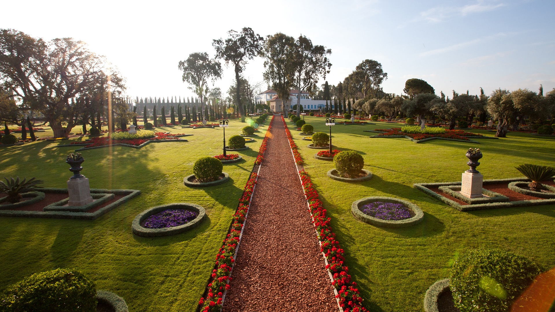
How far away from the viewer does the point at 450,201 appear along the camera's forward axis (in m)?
8.05

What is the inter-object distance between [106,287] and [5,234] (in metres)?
4.60

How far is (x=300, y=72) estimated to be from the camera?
51.9 metres

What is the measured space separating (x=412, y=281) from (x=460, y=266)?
115 centimetres

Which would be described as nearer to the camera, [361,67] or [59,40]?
[59,40]

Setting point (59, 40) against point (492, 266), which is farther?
point (59, 40)

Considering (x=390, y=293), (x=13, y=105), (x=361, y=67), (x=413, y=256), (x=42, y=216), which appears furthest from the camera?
(x=361, y=67)

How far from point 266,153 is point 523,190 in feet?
42.0

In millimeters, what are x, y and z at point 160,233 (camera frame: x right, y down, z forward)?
(-3043, 2022, 6484)

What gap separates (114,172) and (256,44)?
47.2 meters

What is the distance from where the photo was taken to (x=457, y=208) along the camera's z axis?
7.73m

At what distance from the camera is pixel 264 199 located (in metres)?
9.02

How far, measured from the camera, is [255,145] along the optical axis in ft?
68.9

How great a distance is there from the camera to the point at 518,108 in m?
22.2

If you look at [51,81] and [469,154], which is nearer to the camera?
[469,154]

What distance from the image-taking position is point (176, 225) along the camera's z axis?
700 centimetres

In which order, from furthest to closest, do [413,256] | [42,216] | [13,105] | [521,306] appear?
[13,105] → [42,216] → [413,256] → [521,306]

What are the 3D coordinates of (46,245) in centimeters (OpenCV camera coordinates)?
(-567, 219, 614)

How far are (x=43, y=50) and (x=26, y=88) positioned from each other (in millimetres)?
4266

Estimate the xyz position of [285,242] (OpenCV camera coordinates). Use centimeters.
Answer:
(20, 215, 619)

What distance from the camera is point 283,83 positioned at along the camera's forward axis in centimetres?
5303

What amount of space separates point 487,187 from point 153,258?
38.5 ft

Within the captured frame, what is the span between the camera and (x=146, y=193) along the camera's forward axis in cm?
963
